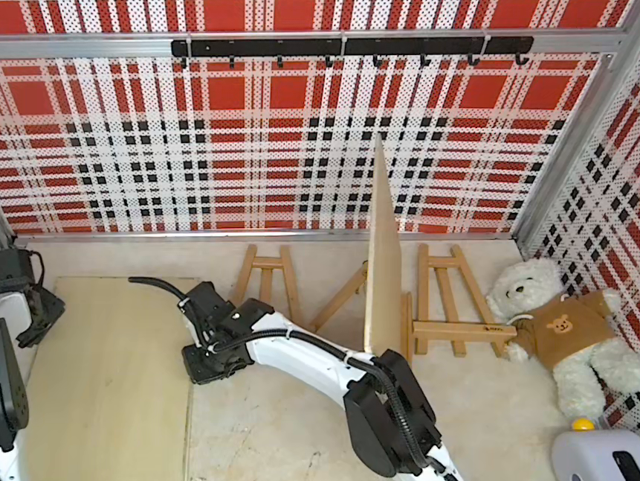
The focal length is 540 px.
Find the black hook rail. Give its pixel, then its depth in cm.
(276, 47), 89.5 cm
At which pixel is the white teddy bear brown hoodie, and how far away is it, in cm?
(572, 334), 96.9 cm
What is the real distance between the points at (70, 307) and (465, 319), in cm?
79.7
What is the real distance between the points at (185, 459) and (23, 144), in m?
0.690
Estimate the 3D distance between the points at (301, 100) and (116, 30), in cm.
35.0
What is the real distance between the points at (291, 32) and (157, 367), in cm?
63.1
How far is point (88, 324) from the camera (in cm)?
105.9
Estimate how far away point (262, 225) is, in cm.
129.1
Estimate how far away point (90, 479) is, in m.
0.884
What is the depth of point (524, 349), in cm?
100.3
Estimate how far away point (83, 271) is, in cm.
117.5
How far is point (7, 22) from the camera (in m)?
0.894
